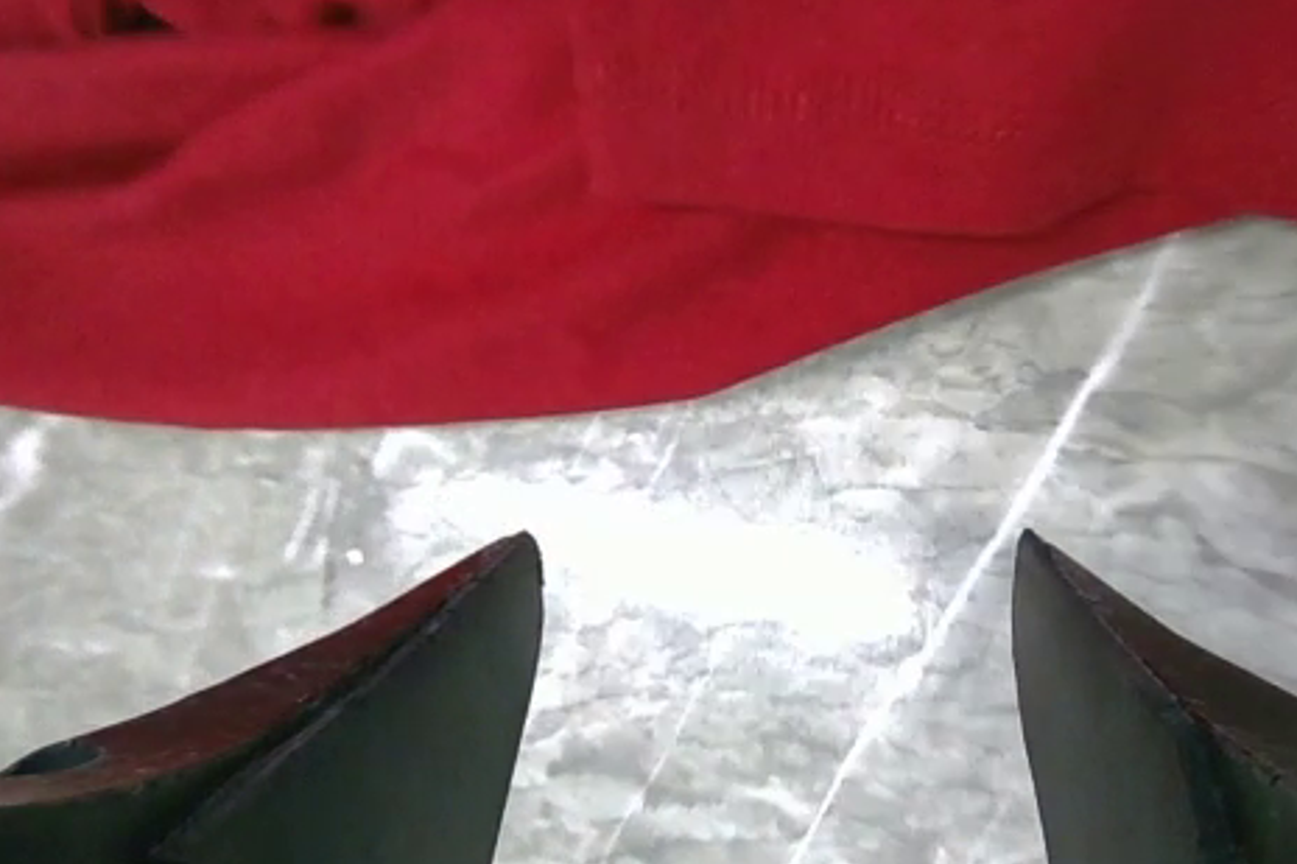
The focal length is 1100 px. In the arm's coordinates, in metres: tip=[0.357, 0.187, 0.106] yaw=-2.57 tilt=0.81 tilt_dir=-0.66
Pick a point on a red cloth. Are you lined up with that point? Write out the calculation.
Red cloth: pixel (568, 85)
Where the gripper would land if lowered straight down: (935, 464)
Gap right in the picture ≈ -0.079 m
Gap up in the picture ≈ 0.082 m
Picture right, in the arm's axes = (cos(yaw), sin(yaw)) = (cos(-2.57), sin(-2.57)) = (-0.841, -0.541)
Picture up, in the arm's axes = (-sin(yaw), cos(yaw)) = (0.541, -0.841)
Move = gap right * picture right + gap up * picture up = -0.079 * (-0.841, -0.541) + 0.082 * (0.541, -0.841) = (0.111, -0.026) m
Goal = tip + move = (0.357, 0.187) + (0.111, -0.026) = (0.468, 0.161) m
Distance to move = sqrt(0.111^2 + (-0.026)^2) = 0.114 m
Lined up (within 0.02 m)? 0.114 >= 0.02, so no
